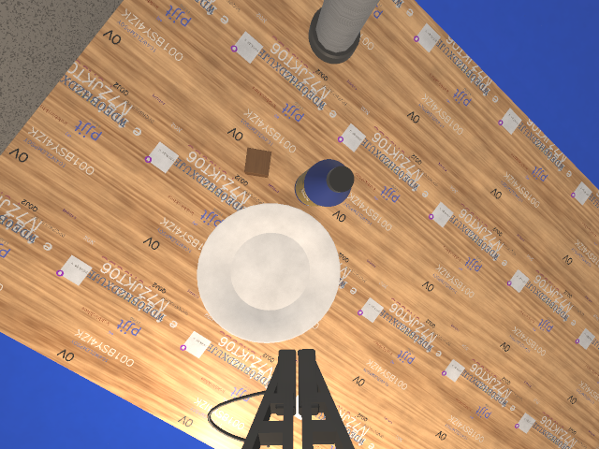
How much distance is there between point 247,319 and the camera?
467mm

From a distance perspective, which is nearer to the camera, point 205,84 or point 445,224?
point 205,84

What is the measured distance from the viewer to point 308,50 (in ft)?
1.497

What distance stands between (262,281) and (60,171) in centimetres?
37.6

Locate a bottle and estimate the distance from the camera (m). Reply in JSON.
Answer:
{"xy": [321, 186], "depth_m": 0.322}

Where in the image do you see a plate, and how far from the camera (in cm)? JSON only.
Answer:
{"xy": [268, 273], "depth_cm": 47.3}

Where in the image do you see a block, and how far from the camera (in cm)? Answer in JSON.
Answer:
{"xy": [257, 163], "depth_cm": 42.1}

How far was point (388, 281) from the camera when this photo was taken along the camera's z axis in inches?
20.20

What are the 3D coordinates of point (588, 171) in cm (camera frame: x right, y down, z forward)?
(153.9, -28.2, 136.7)

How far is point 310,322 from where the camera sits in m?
0.475

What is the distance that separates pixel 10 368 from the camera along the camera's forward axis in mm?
1045

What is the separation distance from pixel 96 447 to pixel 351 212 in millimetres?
1533

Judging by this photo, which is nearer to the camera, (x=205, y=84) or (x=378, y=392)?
(x=205, y=84)

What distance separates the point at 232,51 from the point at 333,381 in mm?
640

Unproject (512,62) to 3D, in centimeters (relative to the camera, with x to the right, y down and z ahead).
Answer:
(104.2, -79.5, 125.5)

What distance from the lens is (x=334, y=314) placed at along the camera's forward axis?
1.648 ft

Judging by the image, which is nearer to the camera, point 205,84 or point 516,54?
point 205,84

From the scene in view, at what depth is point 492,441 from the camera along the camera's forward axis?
22.83 inches

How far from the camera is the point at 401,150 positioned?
0.496m

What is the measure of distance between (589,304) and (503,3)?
1.428 m
